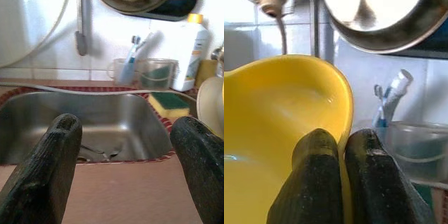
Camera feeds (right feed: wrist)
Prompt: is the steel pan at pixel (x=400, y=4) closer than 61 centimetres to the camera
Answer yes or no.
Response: Yes

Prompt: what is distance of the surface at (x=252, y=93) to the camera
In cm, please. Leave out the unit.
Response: 13.9

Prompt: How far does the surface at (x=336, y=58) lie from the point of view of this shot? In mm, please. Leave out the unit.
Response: 602

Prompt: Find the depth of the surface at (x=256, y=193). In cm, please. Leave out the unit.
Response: 13.2

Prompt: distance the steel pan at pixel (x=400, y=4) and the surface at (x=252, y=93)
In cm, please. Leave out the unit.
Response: 38.7

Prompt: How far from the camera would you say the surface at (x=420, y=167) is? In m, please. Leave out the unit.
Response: 0.462

